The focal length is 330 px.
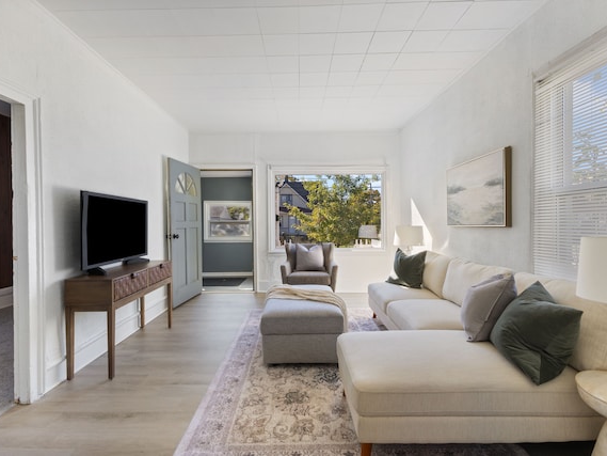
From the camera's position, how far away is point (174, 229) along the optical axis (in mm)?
4580

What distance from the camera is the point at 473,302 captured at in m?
2.17

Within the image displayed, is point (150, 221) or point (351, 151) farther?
point (351, 151)

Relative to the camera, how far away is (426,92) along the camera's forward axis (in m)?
4.01

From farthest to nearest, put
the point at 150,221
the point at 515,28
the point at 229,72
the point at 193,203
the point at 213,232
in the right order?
the point at 213,232 > the point at 193,203 > the point at 150,221 > the point at 229,72 > the point at 515,28

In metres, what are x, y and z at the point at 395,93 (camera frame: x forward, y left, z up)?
(4.01, -1.09, 1.61)

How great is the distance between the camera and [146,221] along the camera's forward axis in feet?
11.9

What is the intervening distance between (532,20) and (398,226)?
2.59m

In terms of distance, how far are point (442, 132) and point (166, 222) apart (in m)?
3.77

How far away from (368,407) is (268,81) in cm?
324

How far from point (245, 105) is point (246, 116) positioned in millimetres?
479

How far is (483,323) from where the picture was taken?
2071 mm

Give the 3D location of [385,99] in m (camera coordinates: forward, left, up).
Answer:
(4.21, -1.03, 1.61)

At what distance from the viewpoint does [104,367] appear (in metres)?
2.73

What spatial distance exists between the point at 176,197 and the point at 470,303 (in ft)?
12.9

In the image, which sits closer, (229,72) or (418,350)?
(418,350)

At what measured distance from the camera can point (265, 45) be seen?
2.84 meters

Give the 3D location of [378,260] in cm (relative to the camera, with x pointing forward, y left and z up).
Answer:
(563, -125, -54)

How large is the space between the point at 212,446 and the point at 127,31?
2988 millimetres

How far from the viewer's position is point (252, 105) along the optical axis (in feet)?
14.1

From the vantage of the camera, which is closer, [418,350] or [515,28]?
[418,350]

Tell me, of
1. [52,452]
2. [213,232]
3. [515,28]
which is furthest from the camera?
[213,232]

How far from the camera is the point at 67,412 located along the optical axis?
82.1 inches
